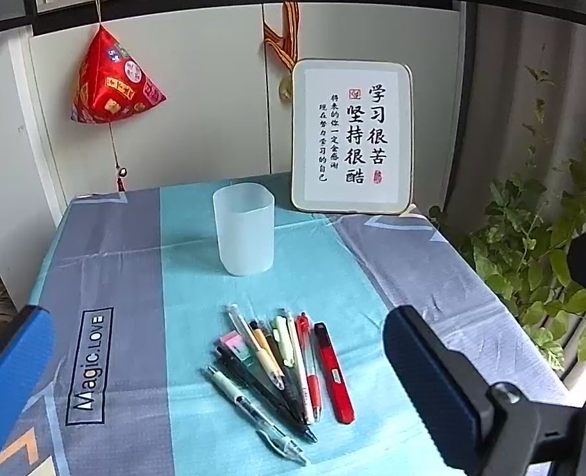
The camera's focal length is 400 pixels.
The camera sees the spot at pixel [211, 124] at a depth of 85 centimeters.
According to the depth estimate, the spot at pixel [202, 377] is 36 centimeters from the camera.
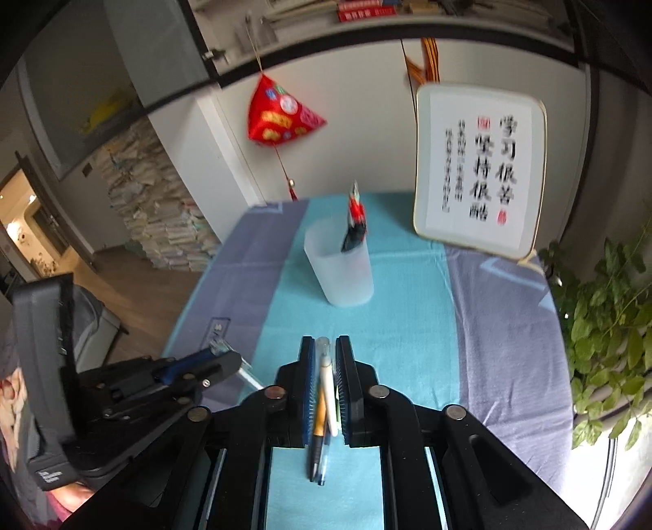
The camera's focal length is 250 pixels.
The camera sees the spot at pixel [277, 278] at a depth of 39 centimeters.
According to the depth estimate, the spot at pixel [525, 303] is 25 centimeters from the camera.
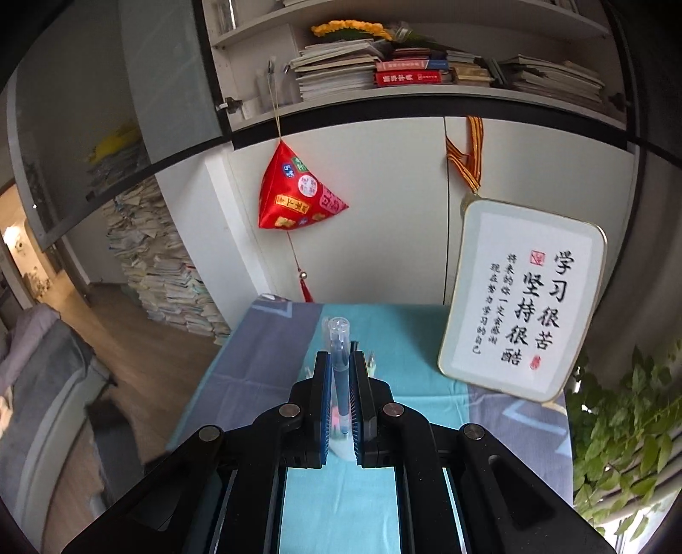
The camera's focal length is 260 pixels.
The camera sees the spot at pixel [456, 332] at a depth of 32 centimeters.
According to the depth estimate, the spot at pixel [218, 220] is 64 centimeters from the camera.
